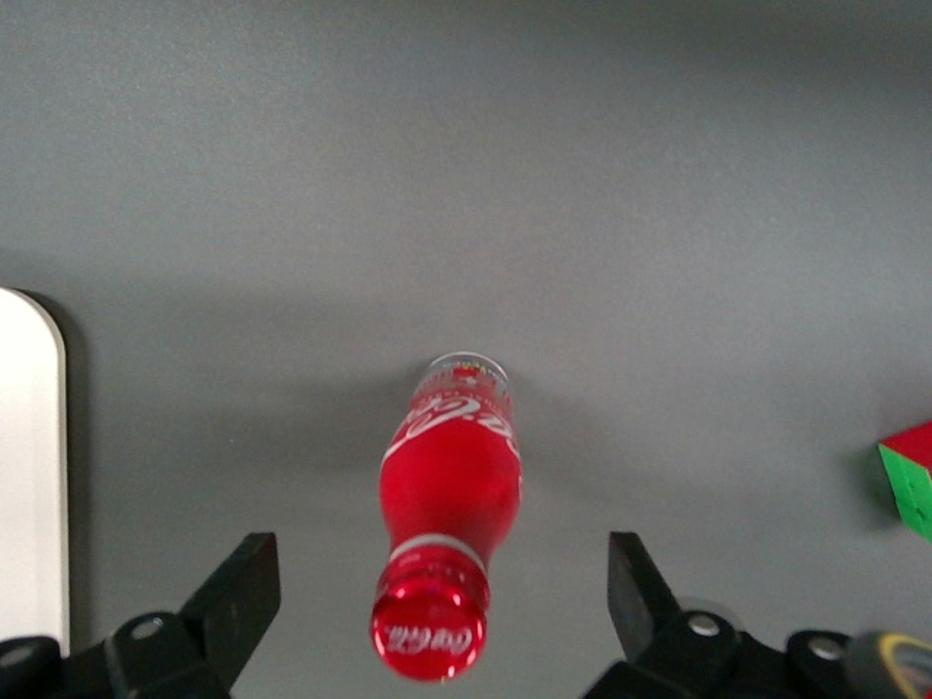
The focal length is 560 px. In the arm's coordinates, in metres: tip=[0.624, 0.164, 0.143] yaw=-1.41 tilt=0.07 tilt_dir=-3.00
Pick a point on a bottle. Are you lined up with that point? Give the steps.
Bottle: pixel (449, 488)
Where the gripper would land: (437, 542)
Offset right in the picture ≈ 0.003 m
Offset up in the picture ≈ 0.009 m
Picture right, in the arm's axes = (cos(yaw), sin(yaw)) = (cos(-1.41), sin(-1.41)) = (0.160, -0.987)
Picture up, in the arm's axes = (-sin(yaw), cos(yaw)) = (0.987, 0.160)
Move = offset right × picture right + offset up × picture up = 0.003 × (0.160, -0.987) + 0.009 × (0.987, 0.160) = (0.009, -0.002) m
Target = tip + move = (0.624, 0.164) + (0.009, -0.002) = (0.633, 0.162) m
Length of the move = √(0.009² + (-0.002)²) = 0.009 m
Lined up (within 0.02 m)? 0.009 < 0.02, so yes
